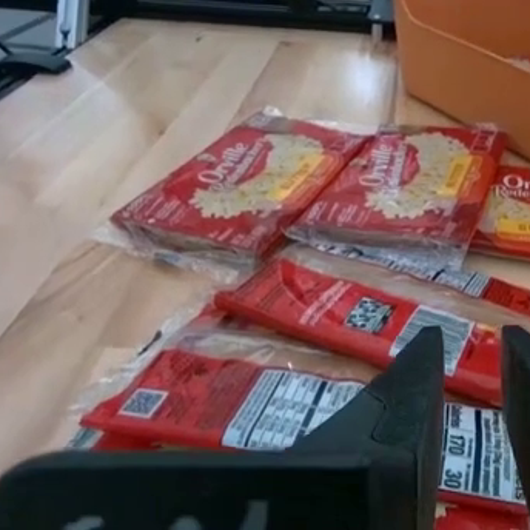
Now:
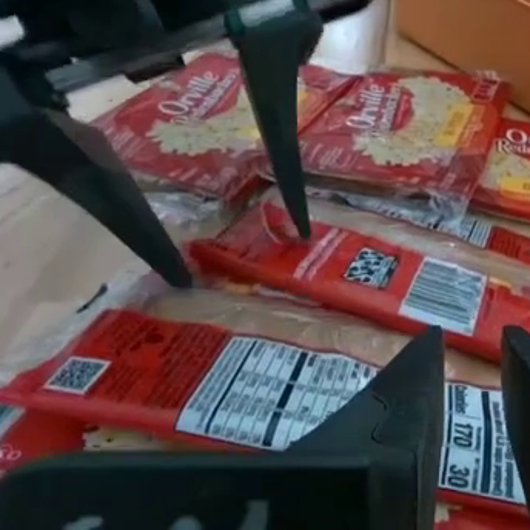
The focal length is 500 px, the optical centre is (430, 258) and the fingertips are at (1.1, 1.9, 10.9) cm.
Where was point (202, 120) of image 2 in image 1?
[235, 186]
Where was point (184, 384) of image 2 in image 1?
[227, 409]
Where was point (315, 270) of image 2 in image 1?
[317, 317]
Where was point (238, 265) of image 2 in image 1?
[253, 314]
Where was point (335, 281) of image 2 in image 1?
[335, 327]
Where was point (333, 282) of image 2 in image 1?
[333, 328]
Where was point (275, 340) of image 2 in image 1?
[300, 372]
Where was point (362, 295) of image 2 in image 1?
[358, 339]
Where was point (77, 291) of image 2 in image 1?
[138, 338]
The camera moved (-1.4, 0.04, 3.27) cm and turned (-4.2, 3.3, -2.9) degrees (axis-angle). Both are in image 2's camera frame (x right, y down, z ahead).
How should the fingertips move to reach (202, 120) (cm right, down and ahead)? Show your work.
In image 1: (235, 186)
Lens distortion: small
Corrected for the turn = (235, 186) rotated by (4.2, -3.3, 2.9) degrees = (203, 135)
Disparity in y = 135 − 120 = 15 px
Pixels from centre = 135 − 258 = -123 px
Depth = (focal length × move down − pixels from centre × move ahead) / disparity = (500 × 0.04 − (-123) × 3.27) / 15 = (20 − (-402.21)) / 15 = 422.21 / 15 = 28.1 cm
Right of the camera = (x − centre x) × depth / focal length = (202 − 430) × 28.1 / 500 = -12.8 cm
Down from the camera = (y − centre y) × depth / focal length = (120 − 258) × 28.1 / 500 = -7.8 cm
From the fingertips = (right, down, depth) − fingertips = (-12.8, -7.8, 28.1) − (1.1, 1.9, 10.9) = (-13.9, -9.7, 17.2) cm
Between the fingers? no
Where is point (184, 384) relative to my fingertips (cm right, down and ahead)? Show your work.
In image 1: (227, 409)
Lens distortion: small
Corrected for the turn = (227, 409) rotated by (4.2, -3.3, 2.9) degrees = (190, 362)
Disparity in y = 362 − 384 = -22 px
Pixels from centre = 362 − 258 = 104 px
Depth = (focal length × move down − pixels from centre × move ahead) / disparity = (500 × 0.04 − 104 × 3.27) / (-22) = (20 − 340.08) / (-22) = -320.08 / (-22) = 14.5 cm
Right of the camera = (x − centre x) × depth / focal length = (184 − 430) × 14.5 / 500 = -7.1 cm
Down from the camera = (y − centre y) × depth / focal length = (384 − 258) × 14.5 / 500 = 3.7 cm
From the fingertips = (right, down, depth) − fingertips = (-7.1, 3.7, 14.5) − (1.1, 1.9, 10.9) = (-8.2, 1.8, 3.6) cm
Between the fingers? no
